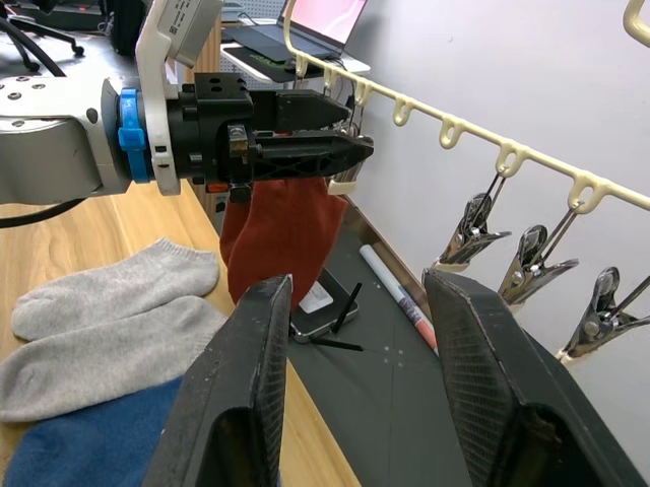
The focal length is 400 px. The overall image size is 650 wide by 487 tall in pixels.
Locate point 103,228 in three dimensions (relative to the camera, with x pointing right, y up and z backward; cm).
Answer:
(-25.9, 1.4, -45.3)

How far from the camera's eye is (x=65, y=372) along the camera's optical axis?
0.308m

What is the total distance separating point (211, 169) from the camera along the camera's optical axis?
0.721 feet

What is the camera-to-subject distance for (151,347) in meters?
0.341

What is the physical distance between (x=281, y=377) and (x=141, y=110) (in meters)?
0.176

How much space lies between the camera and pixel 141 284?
386 millimetres

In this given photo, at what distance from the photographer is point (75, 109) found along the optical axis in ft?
0.596

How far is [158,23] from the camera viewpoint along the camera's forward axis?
0.182 metres

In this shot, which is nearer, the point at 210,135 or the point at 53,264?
the point at 210,135

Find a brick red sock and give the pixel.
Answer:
[284, 237]

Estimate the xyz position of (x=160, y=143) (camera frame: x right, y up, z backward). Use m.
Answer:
(-0.085, 0.049, -0.201)

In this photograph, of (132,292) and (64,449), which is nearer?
(64,449)

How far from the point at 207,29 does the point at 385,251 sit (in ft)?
4.178

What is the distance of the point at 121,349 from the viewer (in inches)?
13.16

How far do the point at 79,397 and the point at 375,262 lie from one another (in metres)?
1.154

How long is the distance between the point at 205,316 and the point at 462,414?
33.2 centimetres

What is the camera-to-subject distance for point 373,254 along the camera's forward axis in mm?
1416

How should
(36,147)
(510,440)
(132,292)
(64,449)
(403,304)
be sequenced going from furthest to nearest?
(403,304) > (132,292) > (64,449) > (36,147) > (510,440)
